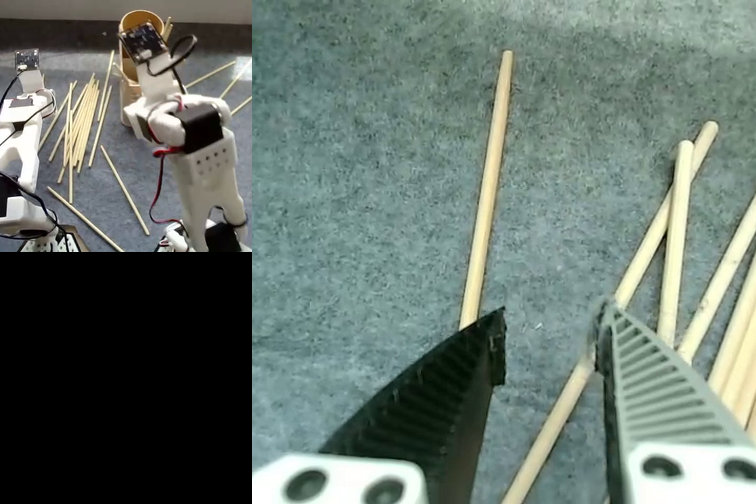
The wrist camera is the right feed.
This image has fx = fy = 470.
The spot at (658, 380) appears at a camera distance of 10 centimetres.
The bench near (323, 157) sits 18 centimetres from the camera.
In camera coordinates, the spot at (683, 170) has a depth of 16 centimetres.
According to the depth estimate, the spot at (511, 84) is 18 centimetres from the camera.
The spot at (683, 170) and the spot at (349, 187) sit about 12 centimetres from each other.
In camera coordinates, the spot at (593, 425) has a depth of 16 centimetres.
